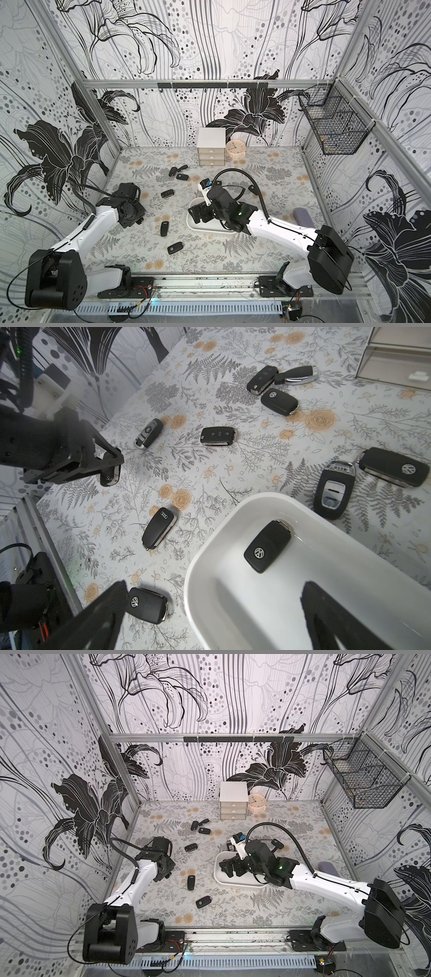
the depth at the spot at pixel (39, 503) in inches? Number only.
18.0
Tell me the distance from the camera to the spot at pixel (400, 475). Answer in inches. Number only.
8.7
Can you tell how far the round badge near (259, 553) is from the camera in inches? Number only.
9.0
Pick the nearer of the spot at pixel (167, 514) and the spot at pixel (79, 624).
spot at pixel (79, 624)
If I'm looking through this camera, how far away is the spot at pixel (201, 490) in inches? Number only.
12.6
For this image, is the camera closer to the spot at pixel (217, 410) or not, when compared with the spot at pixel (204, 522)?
no
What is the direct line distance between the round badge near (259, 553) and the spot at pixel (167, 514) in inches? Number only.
6.2
